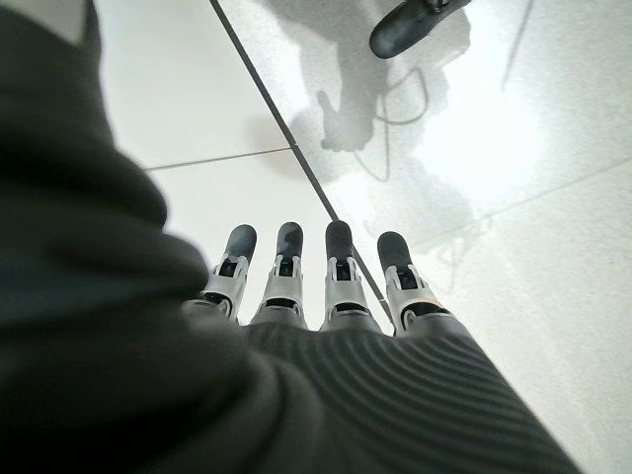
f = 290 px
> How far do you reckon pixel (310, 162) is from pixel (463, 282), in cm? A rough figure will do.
Around 39 cm, point to point.
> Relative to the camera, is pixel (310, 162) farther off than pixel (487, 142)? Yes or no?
Yes
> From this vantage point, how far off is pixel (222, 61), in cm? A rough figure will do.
48 cm or so.
